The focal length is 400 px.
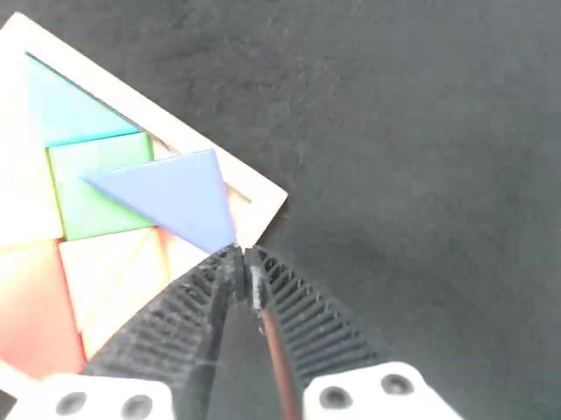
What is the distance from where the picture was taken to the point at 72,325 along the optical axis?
0.15m

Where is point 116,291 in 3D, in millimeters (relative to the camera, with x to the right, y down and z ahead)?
(-62, 34, 156)

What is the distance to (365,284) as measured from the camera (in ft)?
0.55

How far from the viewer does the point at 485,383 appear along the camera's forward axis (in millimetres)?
174

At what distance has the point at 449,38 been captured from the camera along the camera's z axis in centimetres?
16.8

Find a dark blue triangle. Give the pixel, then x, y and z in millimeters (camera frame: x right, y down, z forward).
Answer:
(174,197), at (-39, -3, 154)

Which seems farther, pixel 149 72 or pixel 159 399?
pixel 149 72

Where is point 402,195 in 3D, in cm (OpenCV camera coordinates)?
(5.4, -0.4, 16.8)

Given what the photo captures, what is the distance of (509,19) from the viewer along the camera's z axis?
169 mm

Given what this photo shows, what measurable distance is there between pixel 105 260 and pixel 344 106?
0.11m

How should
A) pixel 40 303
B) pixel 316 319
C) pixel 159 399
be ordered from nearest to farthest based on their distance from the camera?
pixel 159 399 < pixel 316 319 < pixel 40 303

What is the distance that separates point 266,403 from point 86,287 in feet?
0.29

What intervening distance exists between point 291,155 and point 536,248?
11.4 centimetres

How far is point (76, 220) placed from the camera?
0.507ft

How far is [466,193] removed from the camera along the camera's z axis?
0.17 meters

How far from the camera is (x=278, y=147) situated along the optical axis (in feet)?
0.54

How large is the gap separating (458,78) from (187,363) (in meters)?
0.15

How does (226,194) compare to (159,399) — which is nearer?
(159,399)
